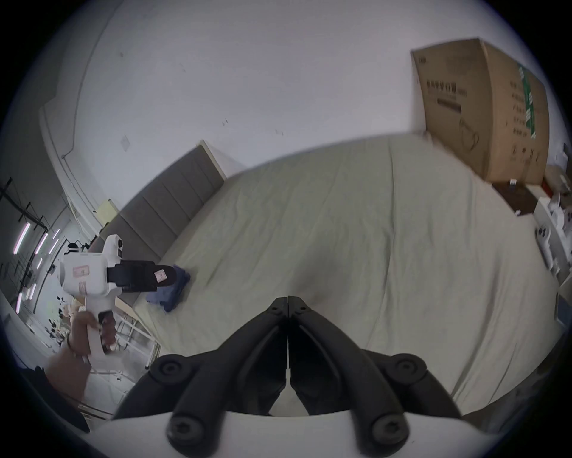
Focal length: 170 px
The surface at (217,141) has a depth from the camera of 110.3 cm.
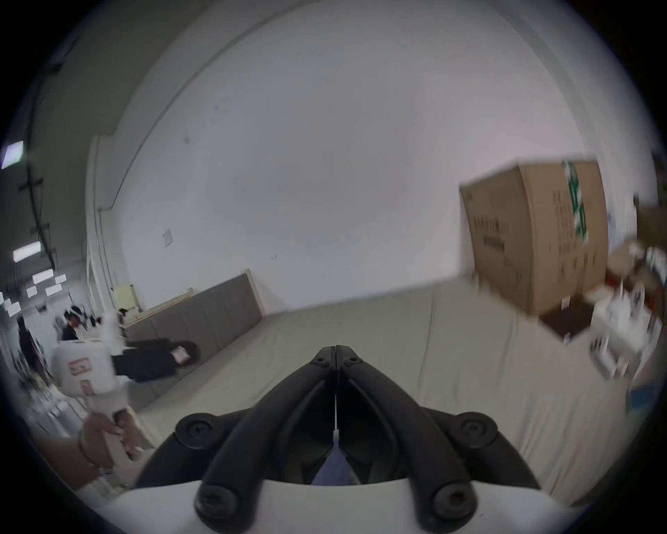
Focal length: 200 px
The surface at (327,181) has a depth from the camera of 111.6 cm.
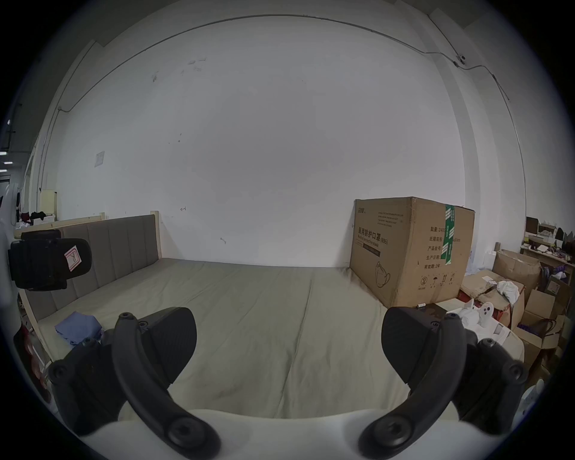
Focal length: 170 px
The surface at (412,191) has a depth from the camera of 112.5 cm.
